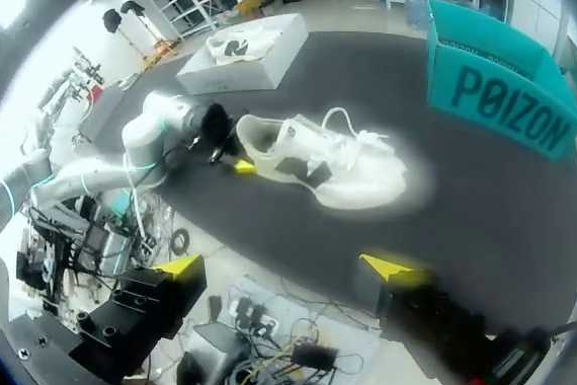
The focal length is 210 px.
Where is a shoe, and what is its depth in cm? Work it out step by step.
Position in the image: (322, 163)
Edges: (319, 124), (324, 205)
Span in pixels = √((324 − 319)² + (205 − 124)²) = 81 px
Real span ≈ 12.8 cm
Depth = focal length × real span ÷ span in pixels = 210 × 12.8 ÷ 81 = 33.2 cm
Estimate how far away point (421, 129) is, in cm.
34.3
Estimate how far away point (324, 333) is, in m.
0.776
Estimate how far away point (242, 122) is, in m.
0.342
